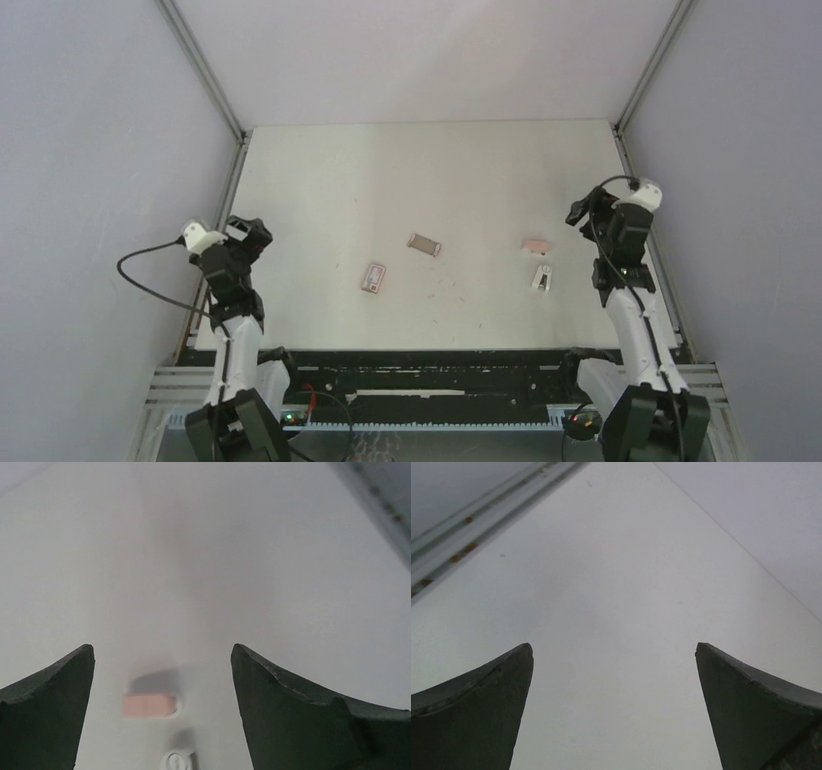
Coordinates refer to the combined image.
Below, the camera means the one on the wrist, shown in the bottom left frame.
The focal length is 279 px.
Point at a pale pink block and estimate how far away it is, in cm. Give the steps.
Position in the image: (147, 705)
Endpoints: (149, 693), (149, 717)
Size in pixels = 717 - 693 = 24 px
Actual size ≈ 2.3 cm
Depth = focal length · actual size / size in pixels = 279 · 2.3 / 24 = 26.7 cm
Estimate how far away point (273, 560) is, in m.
0.310
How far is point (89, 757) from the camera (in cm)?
32.1
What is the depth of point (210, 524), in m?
0.348
